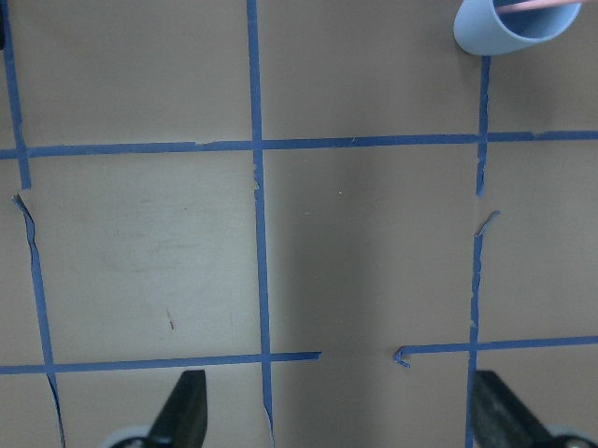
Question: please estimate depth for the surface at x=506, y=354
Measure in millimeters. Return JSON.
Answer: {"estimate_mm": 507}

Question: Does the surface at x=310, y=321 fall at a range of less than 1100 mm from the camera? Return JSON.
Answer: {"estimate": true}

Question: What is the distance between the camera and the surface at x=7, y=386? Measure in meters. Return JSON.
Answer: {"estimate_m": 0.482}

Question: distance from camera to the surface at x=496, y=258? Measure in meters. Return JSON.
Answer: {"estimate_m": 0.486}

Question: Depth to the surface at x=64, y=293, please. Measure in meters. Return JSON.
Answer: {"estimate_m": 0.468}

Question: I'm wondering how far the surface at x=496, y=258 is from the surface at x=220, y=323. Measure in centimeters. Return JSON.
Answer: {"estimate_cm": 31.8}

